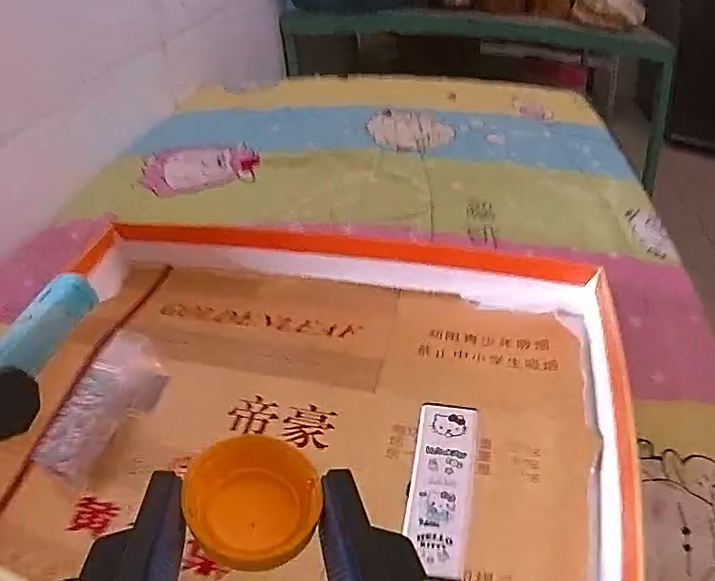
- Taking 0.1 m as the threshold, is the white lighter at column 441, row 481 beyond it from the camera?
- yes
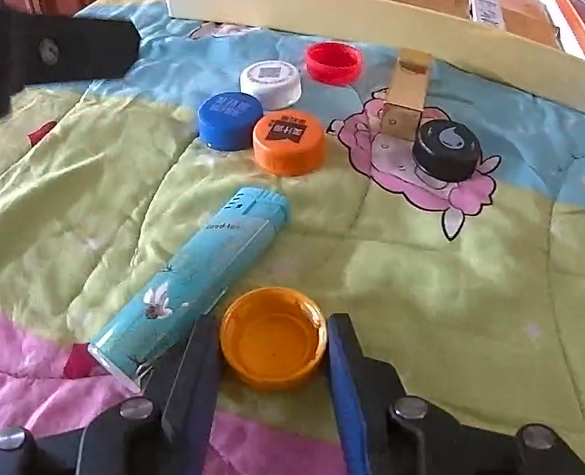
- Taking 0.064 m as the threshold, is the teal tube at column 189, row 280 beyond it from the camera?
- yes
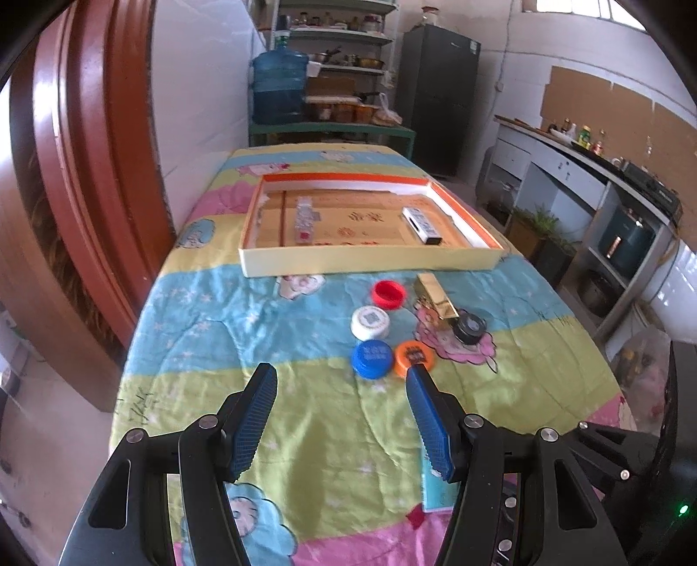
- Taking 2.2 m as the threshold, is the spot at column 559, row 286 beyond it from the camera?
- no
